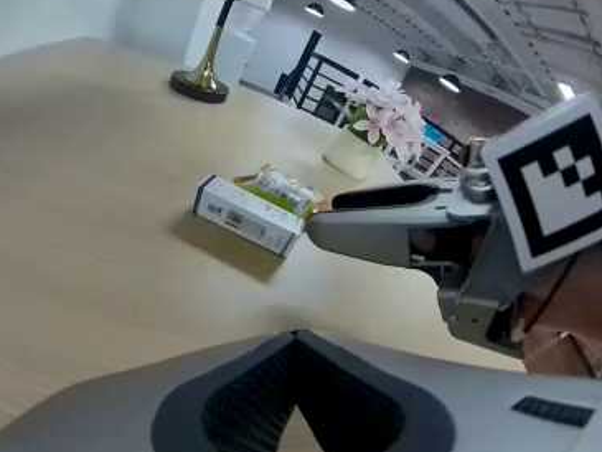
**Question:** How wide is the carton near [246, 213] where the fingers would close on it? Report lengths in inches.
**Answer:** 1.6

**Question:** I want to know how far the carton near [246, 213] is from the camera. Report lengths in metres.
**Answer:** 0.222

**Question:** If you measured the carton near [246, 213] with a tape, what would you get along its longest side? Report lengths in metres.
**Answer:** 0.102

